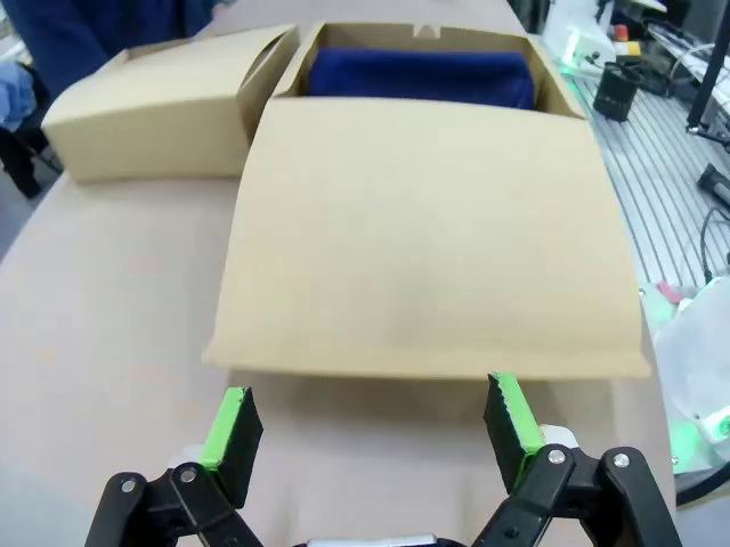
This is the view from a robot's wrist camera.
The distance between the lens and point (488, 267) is 208 mm.
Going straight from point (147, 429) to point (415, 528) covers 169 mm.
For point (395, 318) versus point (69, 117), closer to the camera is point (395, 318).
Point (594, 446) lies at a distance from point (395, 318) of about 149 mm.
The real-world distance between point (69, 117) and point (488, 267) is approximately 378 mm.
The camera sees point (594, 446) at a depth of 210 mm.
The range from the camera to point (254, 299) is 209 mm.
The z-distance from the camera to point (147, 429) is 221 mm.
